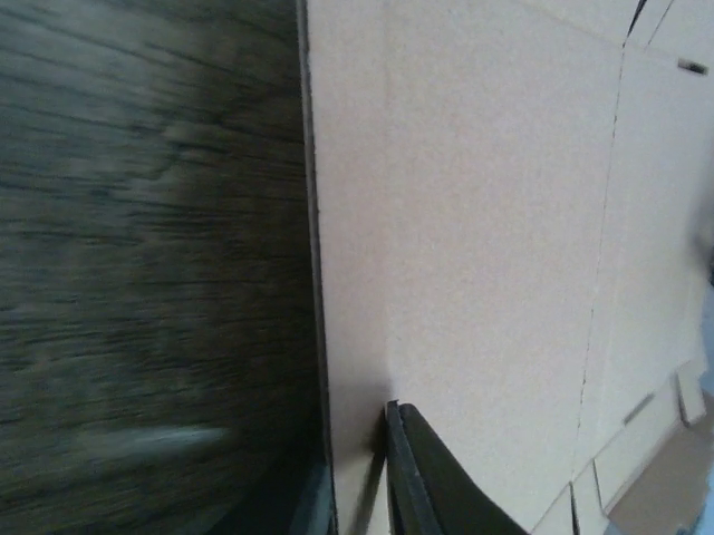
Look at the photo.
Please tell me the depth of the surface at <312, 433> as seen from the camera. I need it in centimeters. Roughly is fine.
8 cm
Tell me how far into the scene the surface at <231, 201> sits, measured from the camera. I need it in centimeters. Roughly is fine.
8 cm
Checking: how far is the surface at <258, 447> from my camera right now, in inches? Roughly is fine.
3 in
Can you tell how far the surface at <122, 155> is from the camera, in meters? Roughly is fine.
0.06 m
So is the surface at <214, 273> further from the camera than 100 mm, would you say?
no
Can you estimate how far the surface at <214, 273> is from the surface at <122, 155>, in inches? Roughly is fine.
1 in
